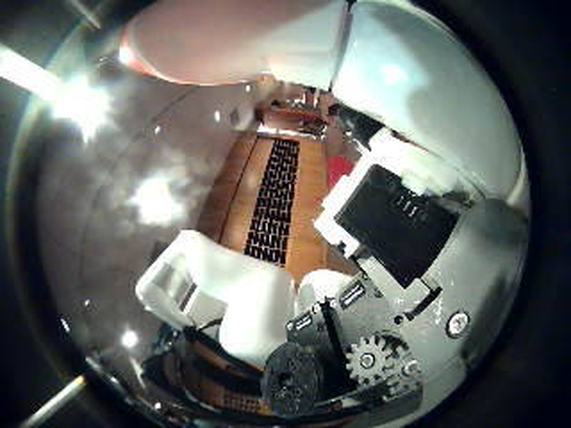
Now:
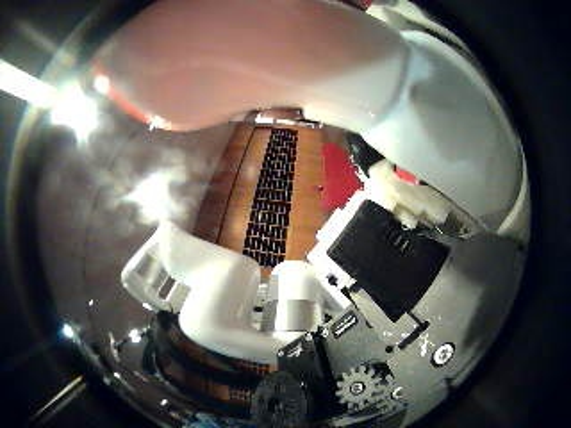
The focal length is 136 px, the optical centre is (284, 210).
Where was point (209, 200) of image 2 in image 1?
[211, 204]
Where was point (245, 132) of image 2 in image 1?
[248, 141]
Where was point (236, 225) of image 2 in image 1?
[236, 233]
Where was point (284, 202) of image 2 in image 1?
[285, 211]
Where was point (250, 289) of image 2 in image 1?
[291, 298]
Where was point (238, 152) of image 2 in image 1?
[240, 160]
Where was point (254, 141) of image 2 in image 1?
[256, 150]
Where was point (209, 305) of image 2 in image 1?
[259, 318]
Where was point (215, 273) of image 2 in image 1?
[257, 285]
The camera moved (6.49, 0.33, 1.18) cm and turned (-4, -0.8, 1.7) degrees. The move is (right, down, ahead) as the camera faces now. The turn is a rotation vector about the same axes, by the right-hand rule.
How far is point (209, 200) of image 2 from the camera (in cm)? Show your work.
In image 1: (211, 204)
Lens distortion: too large to triangulate
Estimated depth ~ 307.7 cm
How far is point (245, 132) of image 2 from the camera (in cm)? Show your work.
In image 1: (248, 141)
Lens distortion: too large to triangulate
Estimated depth ~ 382.1 cm
